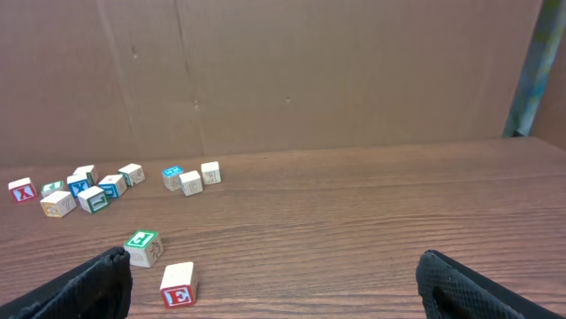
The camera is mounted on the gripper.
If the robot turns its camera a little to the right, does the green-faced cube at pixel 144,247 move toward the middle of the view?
no
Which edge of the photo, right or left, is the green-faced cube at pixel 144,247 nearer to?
left
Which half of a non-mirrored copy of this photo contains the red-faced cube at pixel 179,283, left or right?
left
